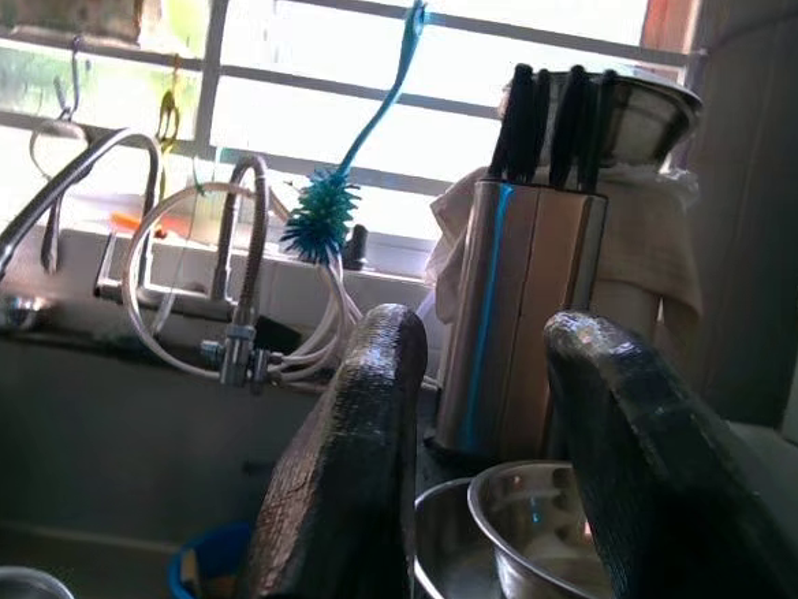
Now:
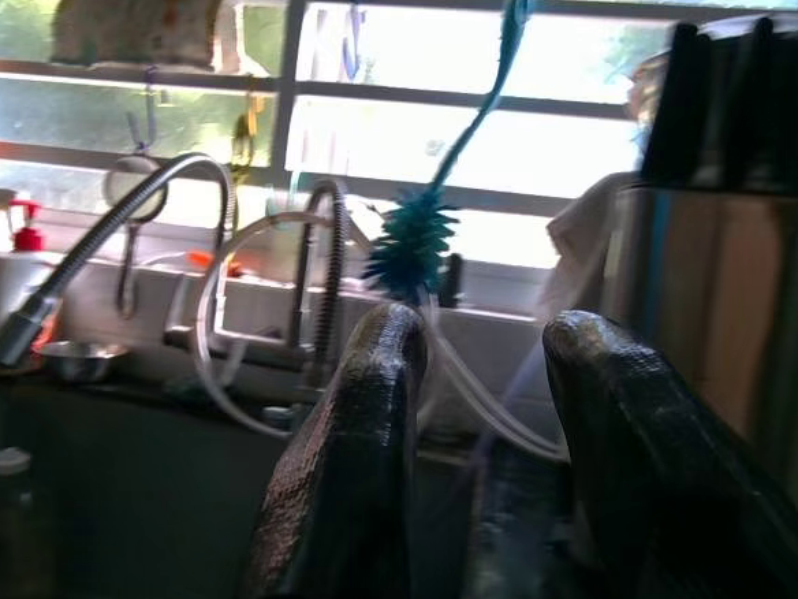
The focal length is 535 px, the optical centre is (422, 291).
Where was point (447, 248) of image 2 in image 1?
[351, 219]
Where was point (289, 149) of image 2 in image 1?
[213, 126]
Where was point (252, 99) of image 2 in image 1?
[176, 76]
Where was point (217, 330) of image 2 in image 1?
[146, 285]
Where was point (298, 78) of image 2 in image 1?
[222, 62]
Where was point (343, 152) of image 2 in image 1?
[260, 130]
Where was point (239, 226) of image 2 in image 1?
[166, 192]
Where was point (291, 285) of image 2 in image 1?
[214, 246]
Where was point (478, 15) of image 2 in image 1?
[384, 21]
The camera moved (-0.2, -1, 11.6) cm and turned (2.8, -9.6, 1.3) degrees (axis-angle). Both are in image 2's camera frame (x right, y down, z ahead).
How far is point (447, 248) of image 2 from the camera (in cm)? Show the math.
Same point in image 1: (351, 219)
Lens distortion: small
Without the rotation = (351, 219) rotated by (-2.8, 9.6, -1.3) degrees = (440, 247)
Shift in x = 440 − 447 = -7 px, too small to triangulate
Depth by eye ≈ 40.0 cm
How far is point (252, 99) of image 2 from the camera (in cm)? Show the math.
Same point in image 1: (176, 76)
Lens distortion: small
Without the rotation = (176, 76) rotated by (-2.8, 9.6, -1.3) degrees = (277, 122)
Shift in x = 277 − 252 = 25 px
Pixels from centre = 277 − 422 = -145 px
Depth = (focal length × move right − pixels from centre × move ahead) / shift = (535 × (-0.2) − (-145) × 11.6) / 25 = (-107 − (-1682)) / 25 = 1575 / 25 = 63.0 cm
